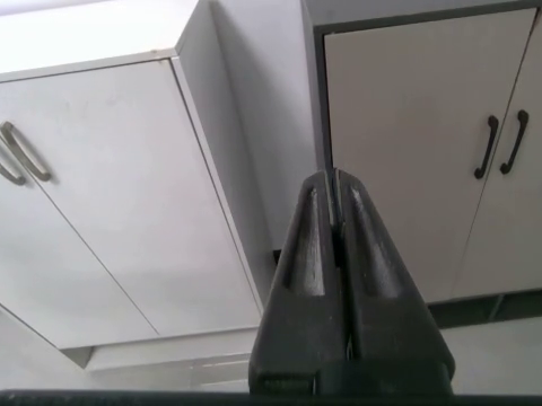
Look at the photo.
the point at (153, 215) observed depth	76.0 centimeters.
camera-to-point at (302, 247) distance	9.9 centimeters.
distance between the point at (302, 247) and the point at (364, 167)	62.3 centimeters.
